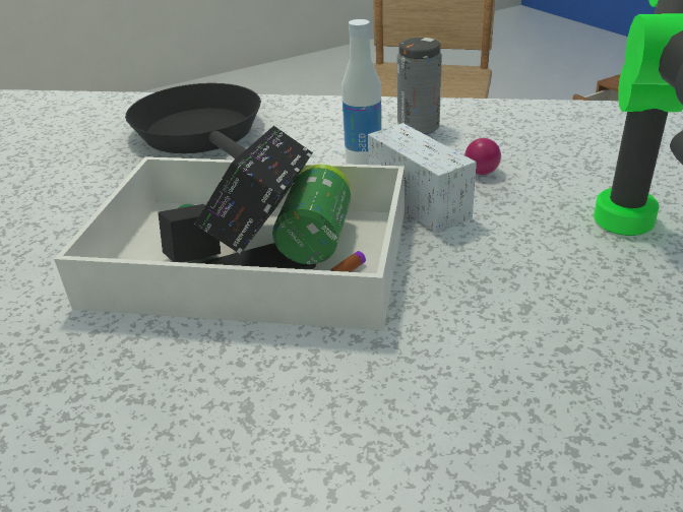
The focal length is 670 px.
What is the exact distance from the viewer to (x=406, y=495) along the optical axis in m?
0.588

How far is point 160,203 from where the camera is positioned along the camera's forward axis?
1.026 metres

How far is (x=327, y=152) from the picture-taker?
114.7 centimetres

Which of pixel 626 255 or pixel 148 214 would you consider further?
pixel 148 214

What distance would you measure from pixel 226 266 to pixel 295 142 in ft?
0.753

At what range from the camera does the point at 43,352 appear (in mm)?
769

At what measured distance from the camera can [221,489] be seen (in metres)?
0.605

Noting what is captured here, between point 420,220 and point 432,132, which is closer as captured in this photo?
point 420,220

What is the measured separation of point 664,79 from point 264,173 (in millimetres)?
423

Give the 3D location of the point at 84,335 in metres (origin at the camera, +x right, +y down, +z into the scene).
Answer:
(-0.295, 0.092, 0.788)

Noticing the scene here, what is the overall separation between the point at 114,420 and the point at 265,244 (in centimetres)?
32.5

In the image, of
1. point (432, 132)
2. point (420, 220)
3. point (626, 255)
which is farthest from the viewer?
point (432, 132)

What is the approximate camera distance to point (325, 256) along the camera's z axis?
843mm

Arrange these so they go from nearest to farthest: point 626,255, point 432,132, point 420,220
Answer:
point 626,255, point 420,220, point 432,132

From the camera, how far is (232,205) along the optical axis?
2.532 feet

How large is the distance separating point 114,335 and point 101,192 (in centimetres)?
36.2

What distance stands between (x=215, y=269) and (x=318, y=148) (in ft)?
1.520

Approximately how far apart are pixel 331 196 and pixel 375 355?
0.742ft

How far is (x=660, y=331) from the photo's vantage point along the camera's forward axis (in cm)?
74.0

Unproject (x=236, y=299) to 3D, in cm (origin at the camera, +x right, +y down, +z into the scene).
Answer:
(-12.0, 4.9, 77.6)

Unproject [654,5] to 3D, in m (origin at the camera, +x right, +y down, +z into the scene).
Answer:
(0.337, -0.271, 0.717)

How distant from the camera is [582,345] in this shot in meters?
0.729
